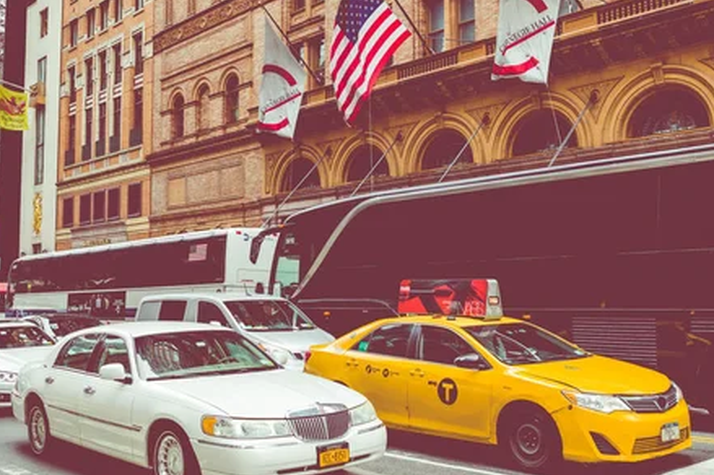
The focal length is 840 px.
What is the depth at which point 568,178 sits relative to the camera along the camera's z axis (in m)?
13.3

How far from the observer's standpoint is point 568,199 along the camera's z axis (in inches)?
523

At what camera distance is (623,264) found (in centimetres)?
1263

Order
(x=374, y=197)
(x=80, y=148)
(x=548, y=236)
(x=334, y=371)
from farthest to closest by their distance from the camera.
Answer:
(x=80, y=148) > (x=374, y=197) > (x=548, y=236) > (x=334, y=371)

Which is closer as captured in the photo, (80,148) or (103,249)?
(103,249)

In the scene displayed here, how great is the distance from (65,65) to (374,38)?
34480 millimetres

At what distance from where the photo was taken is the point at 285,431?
275 inches

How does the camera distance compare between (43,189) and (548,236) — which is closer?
(548,236)

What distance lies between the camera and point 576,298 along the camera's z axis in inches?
521

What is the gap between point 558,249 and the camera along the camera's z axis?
13414mm

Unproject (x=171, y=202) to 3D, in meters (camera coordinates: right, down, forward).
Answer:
(-8.58, -1.62, 38.38)

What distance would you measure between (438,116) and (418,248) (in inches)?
459

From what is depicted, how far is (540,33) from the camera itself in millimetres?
19705

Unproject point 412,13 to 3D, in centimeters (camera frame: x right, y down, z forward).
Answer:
(182, -738, 2751)

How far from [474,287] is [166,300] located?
6.41 metres

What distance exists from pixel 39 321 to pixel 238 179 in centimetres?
1600

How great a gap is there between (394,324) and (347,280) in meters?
6.82

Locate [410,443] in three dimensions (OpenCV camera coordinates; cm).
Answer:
(63, 243, 1000)

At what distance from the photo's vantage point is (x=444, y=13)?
26.7 m

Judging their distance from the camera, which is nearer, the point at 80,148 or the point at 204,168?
the point at 204,168

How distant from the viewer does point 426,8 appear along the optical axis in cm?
2764

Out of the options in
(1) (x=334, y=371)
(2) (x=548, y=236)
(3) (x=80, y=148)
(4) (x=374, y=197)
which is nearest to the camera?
(1) (x=334, y=371)

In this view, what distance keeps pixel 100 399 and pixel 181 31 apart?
108 feet
